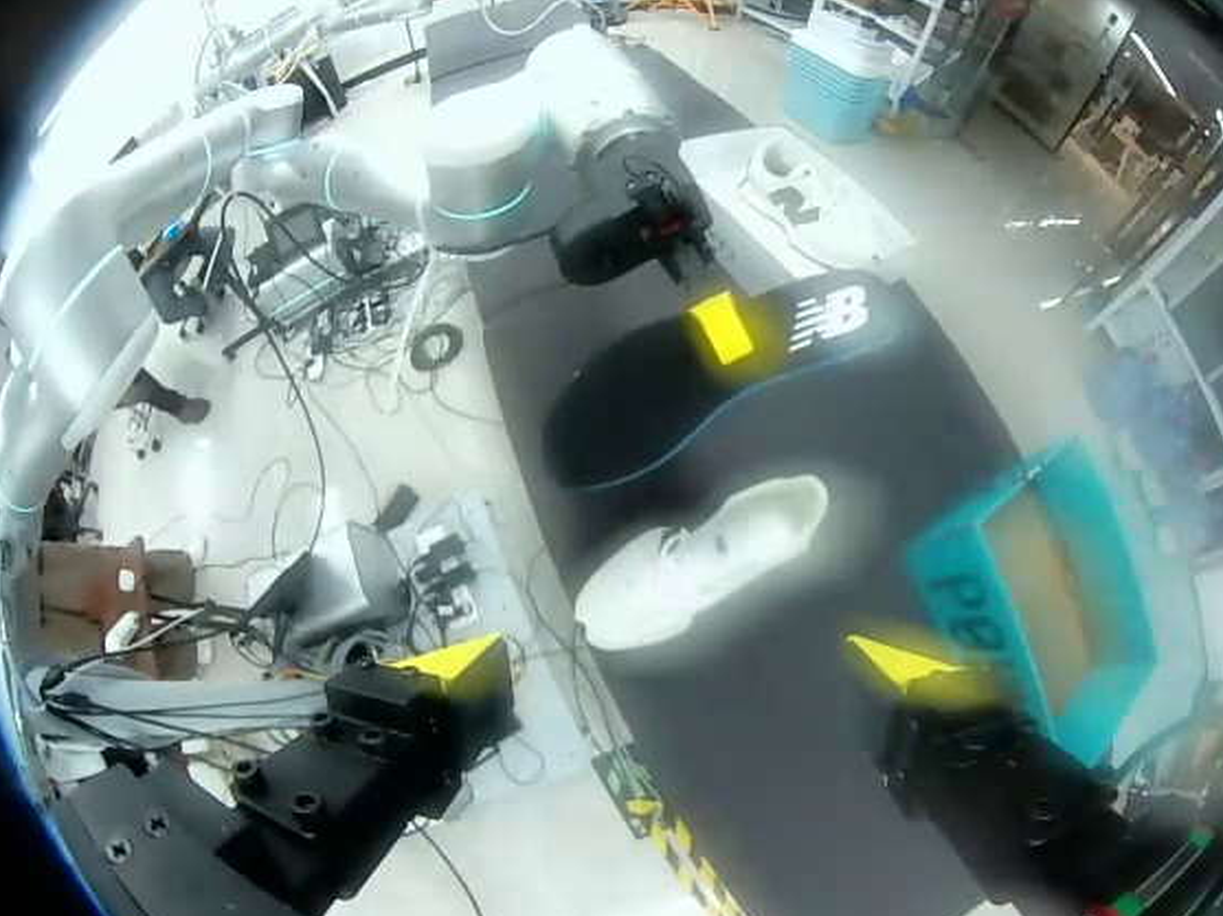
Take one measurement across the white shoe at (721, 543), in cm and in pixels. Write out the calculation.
Actual size ~ 27.8 cm
Endpoints: (586, 632), (817, 481)
Size in the image = sqrt((817 - 586)**2 + (632 - 481)**2) = 276 px
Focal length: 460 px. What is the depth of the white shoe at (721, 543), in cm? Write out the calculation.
Distance = focal length * actual size / size in the image = 460 * 27.8 / 276 = 46.3 cm
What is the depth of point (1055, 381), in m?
1.693
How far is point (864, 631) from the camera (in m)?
0.517
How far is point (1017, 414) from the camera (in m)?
1.600
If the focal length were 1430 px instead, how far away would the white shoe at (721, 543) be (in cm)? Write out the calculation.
Distance = focal length * actual size / size in the image = 1430 * 27.8 / 276 = 144.0 cm
